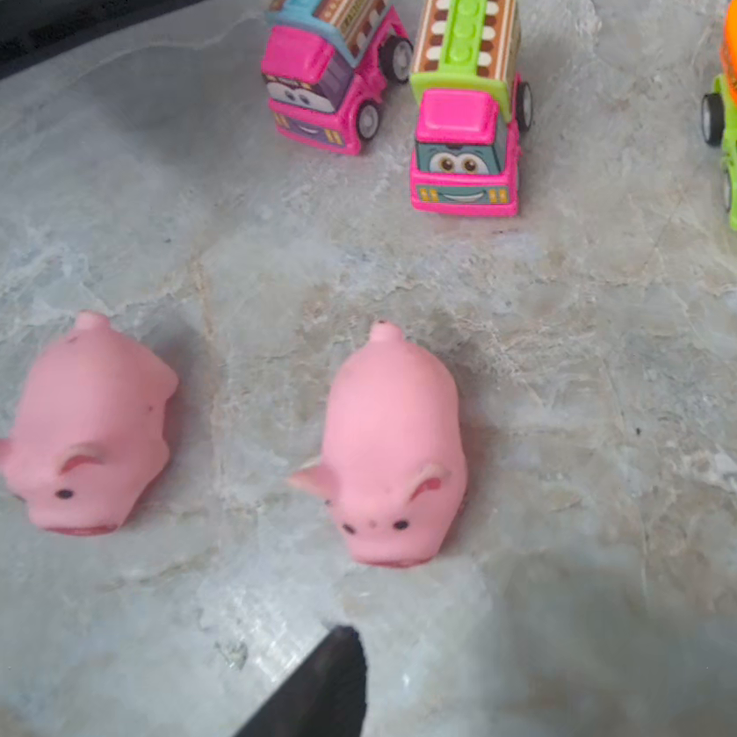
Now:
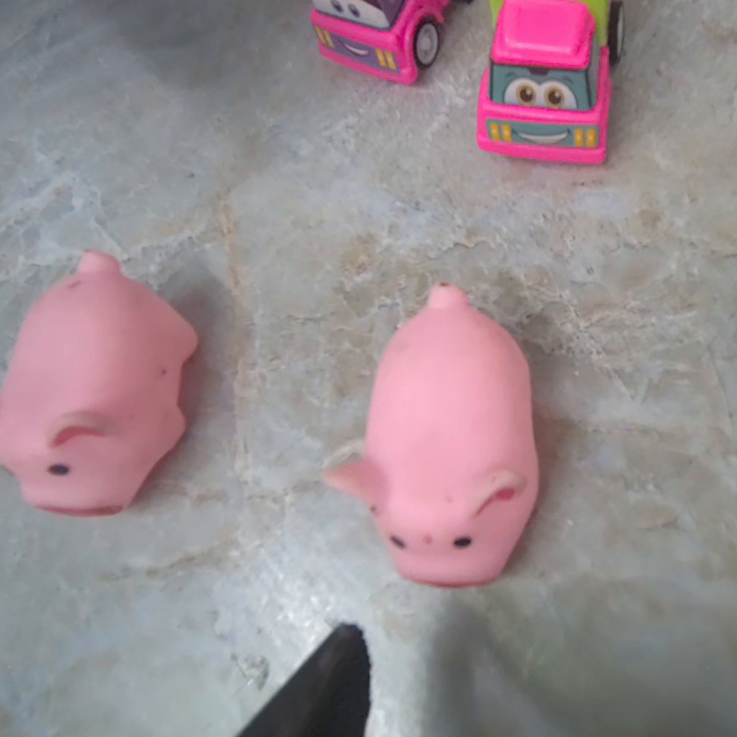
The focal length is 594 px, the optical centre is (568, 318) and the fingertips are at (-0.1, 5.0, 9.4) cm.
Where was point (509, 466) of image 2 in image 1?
[438, 461]
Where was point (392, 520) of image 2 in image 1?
[343, 511]
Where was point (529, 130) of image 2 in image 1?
[452, 192]
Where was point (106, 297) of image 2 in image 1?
[101, 348]
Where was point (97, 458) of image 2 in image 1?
[98, 483]
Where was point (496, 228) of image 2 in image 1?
[431, 273]
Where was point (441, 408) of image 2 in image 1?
[380, 419]
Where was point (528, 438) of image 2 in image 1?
[457, 441]
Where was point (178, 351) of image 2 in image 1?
[162, 391]
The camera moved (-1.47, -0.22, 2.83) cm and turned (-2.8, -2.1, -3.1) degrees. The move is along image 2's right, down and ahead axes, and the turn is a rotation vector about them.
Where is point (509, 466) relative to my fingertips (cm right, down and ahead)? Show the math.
Match in image 1: (438, 461)
Lens distortion: small
Without the rotation = (438, 461) rotated by (2.8, 2.1, 3.1) degrees = (455, 423)
Shift in x = 455 − 509 = -54 px
Pixels from centre = 455 − 568 = -113 px
Depth = (focal length × move right − pixels from centre × move ahead) / shift = (594 × (-1.47) − (-113) × 2.83) / (-54) = (-873.18 − (-319.79)) / (-54) = -553.39 / (-54) = 10.2 cm
Right of the camera = (x − centre x) × depth / focal length = (509 − 568) × 10.2 / 594 = -1.0 cm
Down from the camera = (y − centre y) × depth / focal length = (466 − 318) × 10.2 / 594 = 2.5 cm
From the fingertips = (right, down, depth) − fingertips = (-1.0, 2.5, 10.2) − (-0.1, 5.0, 9.4) = (-0.9, -2.5, 0.8) cm
Between the fingers? no
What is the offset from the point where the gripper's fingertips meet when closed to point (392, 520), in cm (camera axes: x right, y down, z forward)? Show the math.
Match in image 1: (343, 511)
Lens distortion: small
Without the rotation = (343, 511) rotated by (2.8, 2.1, 3.1) degrees = (361, 466)
Shift in y = 466 − 520 = -54 px
Pixels from centre = 466 − 318 = 148 px
Depth = (focal length × move down − pixels from centre × move ahead) / shift = (594 × (-0.22) − 148 × 2.83) / (-54) = (-130.68 − 418.84) / (-54) = -549.52 / (-54) = 10.2 cm
Right of the camera ≈ -3.0 cm
Down from the camera ≈ 3.2 cm
From the fingertips = (right, down, depth) − fingertips = (-3.0, 3.2, 10.2) − (-0.1, 5.0, 9.4) = (-2.9, -1.8, 0.8) cm
Between the fingers? no
